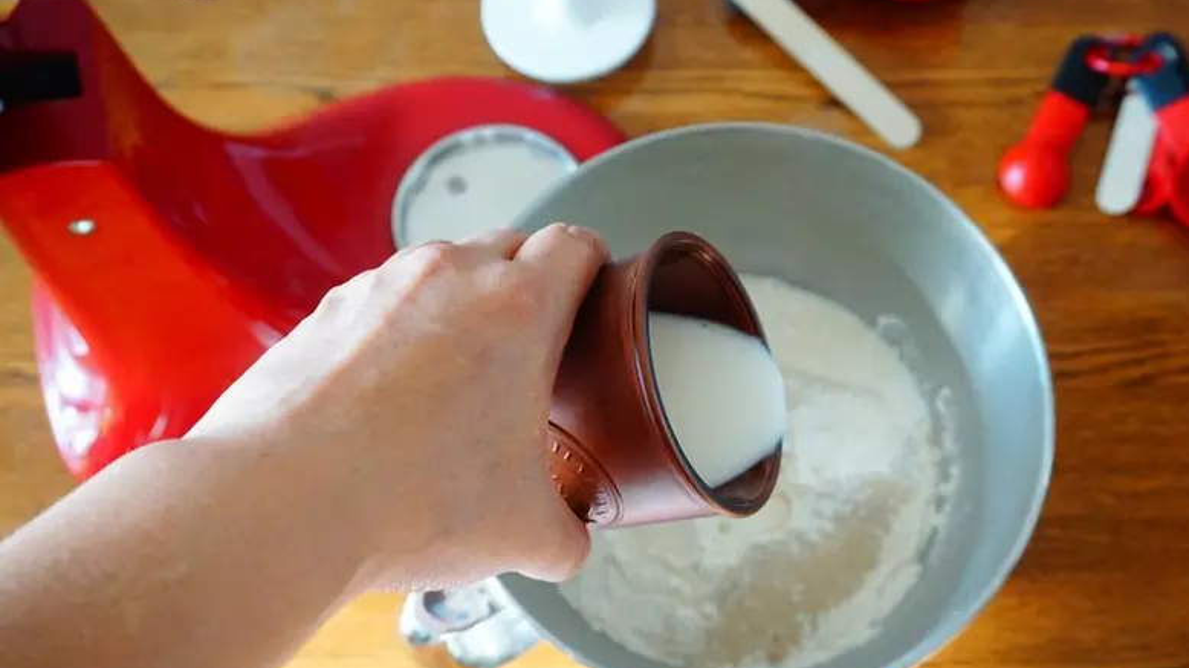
The distance between the camera and the metal mixing bowl near (873, 275) comes out to 71cm.
As the crow flies, point (943, 167) to the metal mixing bowl near (873, 275) is 6cm.
The camera is separated from point (943, 167) by 72cm.
Point (1076, 92) lies at a distance from point (625, 61) of about 18cm.
